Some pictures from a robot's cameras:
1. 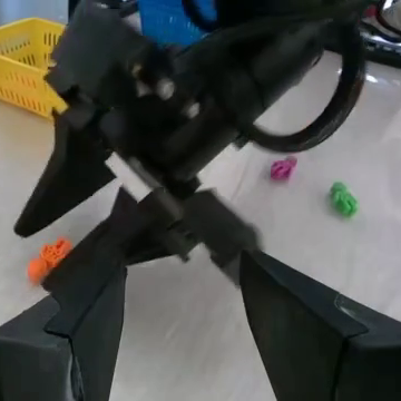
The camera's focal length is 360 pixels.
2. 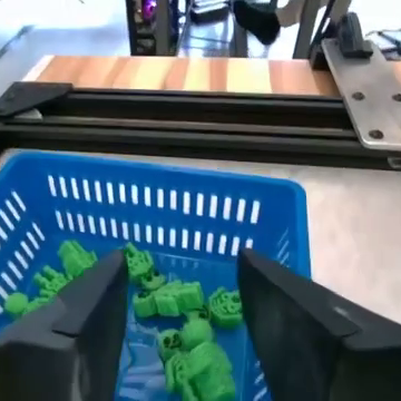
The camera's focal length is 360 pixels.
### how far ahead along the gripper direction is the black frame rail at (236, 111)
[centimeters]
23.0 cm

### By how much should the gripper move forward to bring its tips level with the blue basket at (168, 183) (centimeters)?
8.3 cm

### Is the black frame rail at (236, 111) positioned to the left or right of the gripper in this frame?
right

